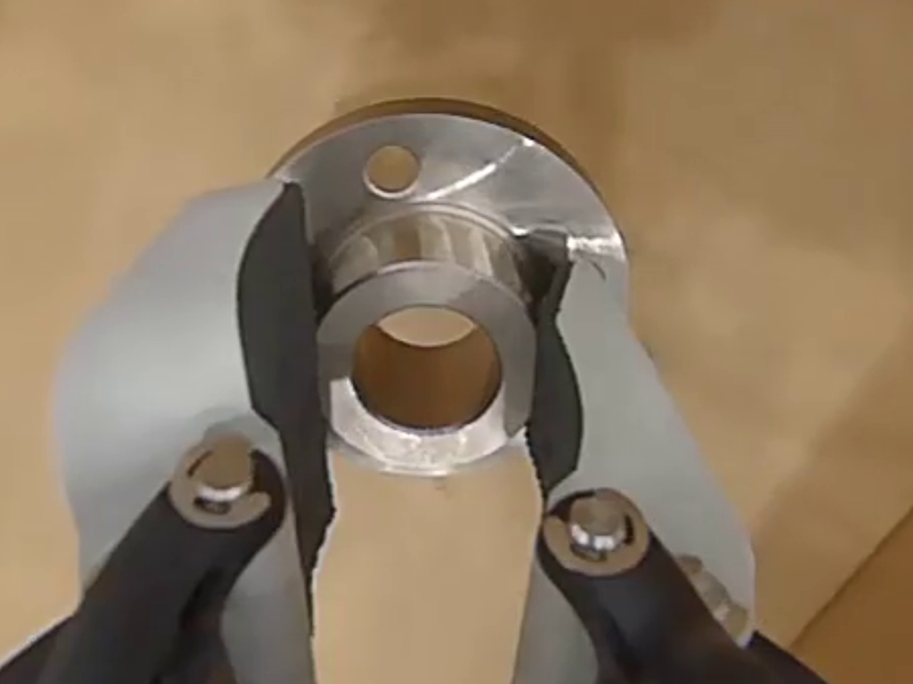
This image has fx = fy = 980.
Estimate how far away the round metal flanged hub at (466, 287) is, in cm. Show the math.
Real size ≈ 4.6 cm
Edges: (431, 105), (498, 452)
Apparent size = √((498 - 431)² + (452 - 105)²) = 353 px
Distance = focal length · real size / apparent size = 980 · 4.6 / 353 = 12.8 cm
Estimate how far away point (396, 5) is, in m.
0.149
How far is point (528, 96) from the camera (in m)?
0.151
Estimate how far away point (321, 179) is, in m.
0.129
